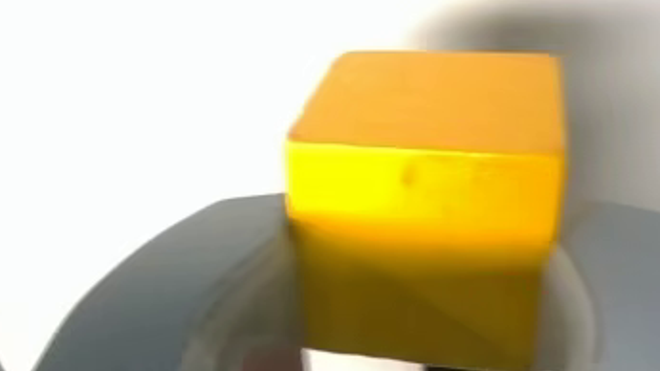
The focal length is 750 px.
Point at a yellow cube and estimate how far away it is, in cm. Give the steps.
Location: (425, 155)
Opposite edges: (287, 211), (559, 211)
Apparent size = 559 - 287 = 272 px
Physical size ≈ 3.8 cm
Depth = focal length × physical size / apparent size = 750 × 3.8 / 272 = 10.5 cm
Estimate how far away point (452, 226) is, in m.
0.104
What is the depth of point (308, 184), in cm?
10.7
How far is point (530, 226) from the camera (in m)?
0.101
